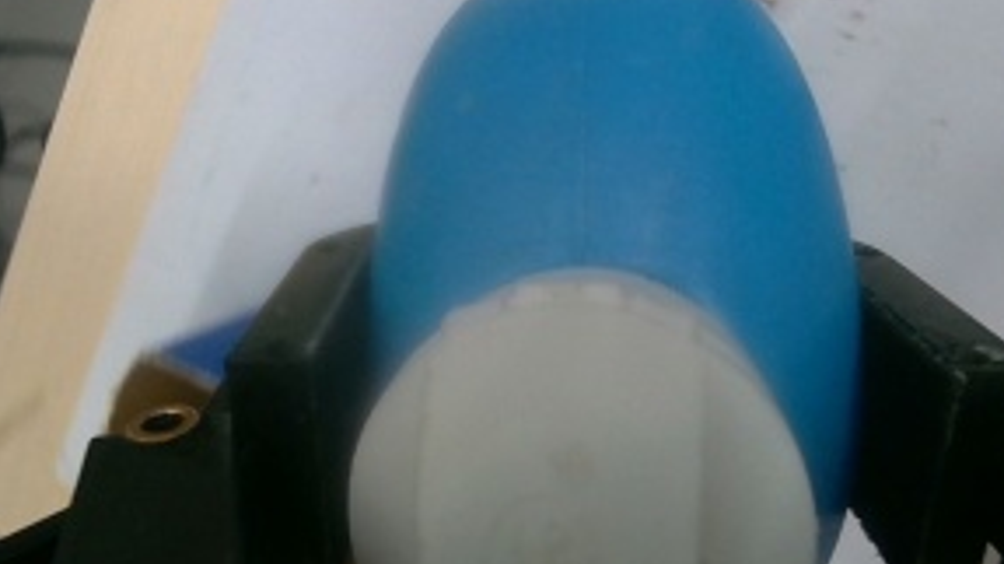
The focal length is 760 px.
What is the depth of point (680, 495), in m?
0.060
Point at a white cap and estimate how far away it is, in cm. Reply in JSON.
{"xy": [585, 527], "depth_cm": 6.0}
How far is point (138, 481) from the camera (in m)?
0.063
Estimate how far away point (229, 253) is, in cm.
46.5
